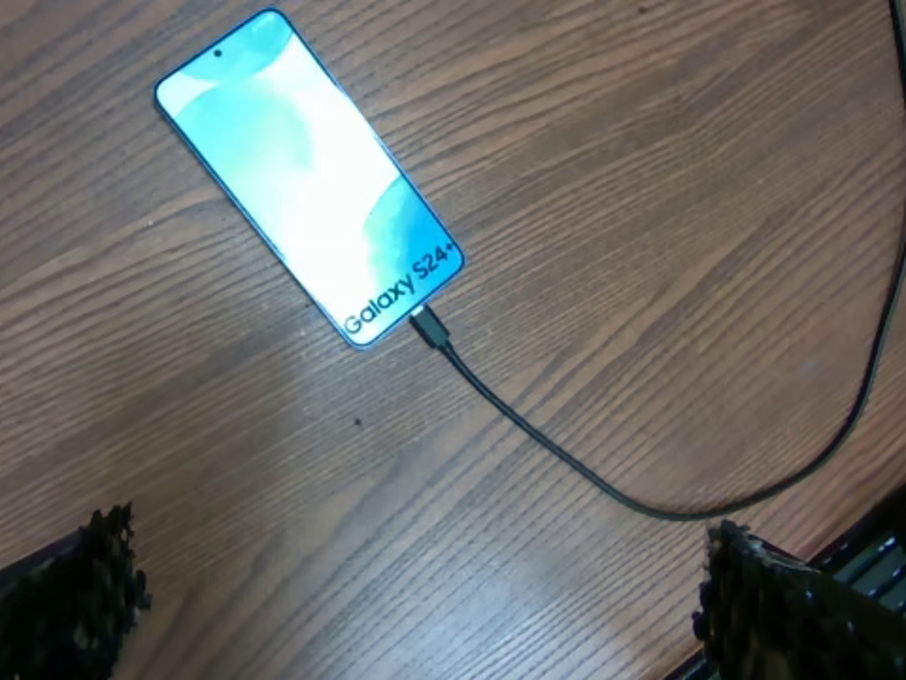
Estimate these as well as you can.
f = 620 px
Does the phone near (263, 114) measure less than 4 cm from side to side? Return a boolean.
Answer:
False
